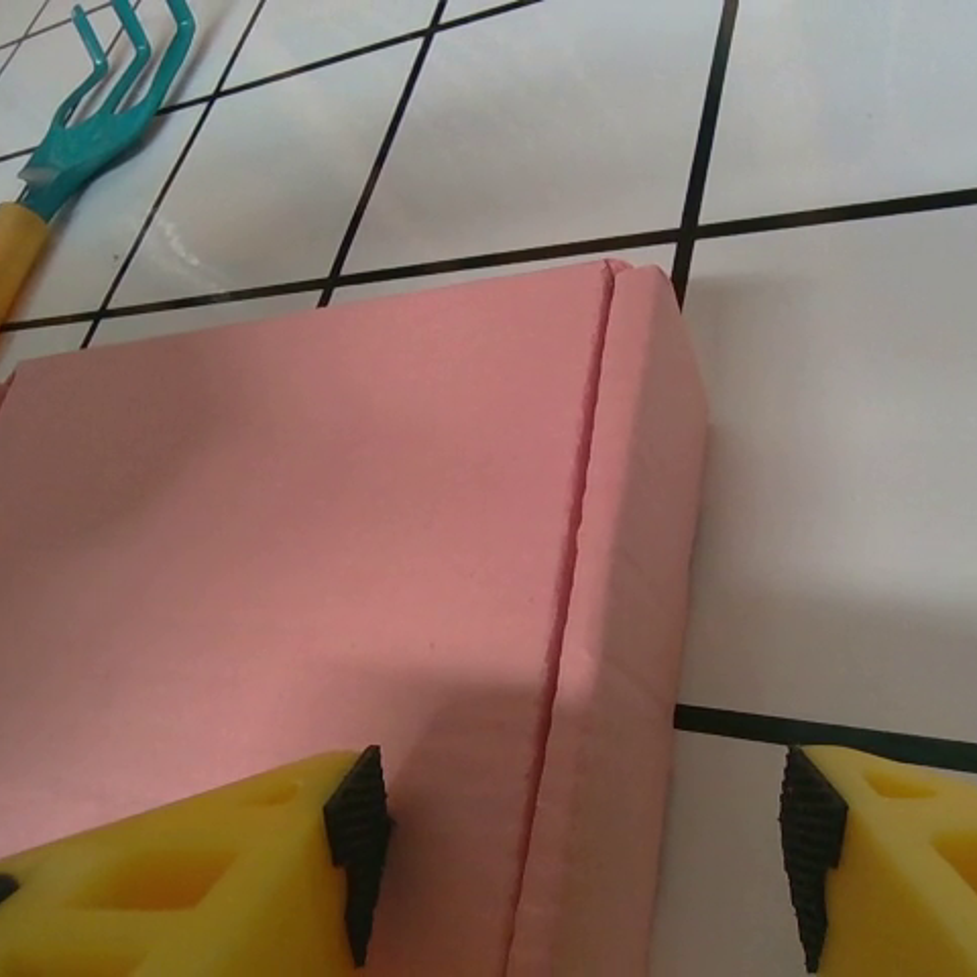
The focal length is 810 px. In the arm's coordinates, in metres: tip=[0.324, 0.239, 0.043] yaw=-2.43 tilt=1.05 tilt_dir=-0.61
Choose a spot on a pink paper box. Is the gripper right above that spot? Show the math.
Pink paper box: pixel (393, 524)
Going straight down, the gripper lands at: (585, 793)
Gap right in the image ~ -0.022 m
Gap up in the image ~ 0.035 m
Image right, in the arm's axes = (cos(yaw), sin(yaw)) = (cos(-2.43), sin(-2.43)) = (-0.757, -0.653)
Image up, in the arm's axes = (-sin(yaw), cos(yaw)) = (0.653, -0.757)
Move = gap right * image right + gap up * image up = -0.022 * (-0.757, -0.653) + 0.035 * (0.653, -0.757) = (0.040, -0.012) m
Target = tip + move = (0.324, 0.239) + (0.040, -0.012) = (0.364, 0.227) m
Distance to move = sqrt(0.040**2 + (-0.012)**2) = 0.042 m
Lined up (within 0.02 m)? 0.042 >= 0.02, so no
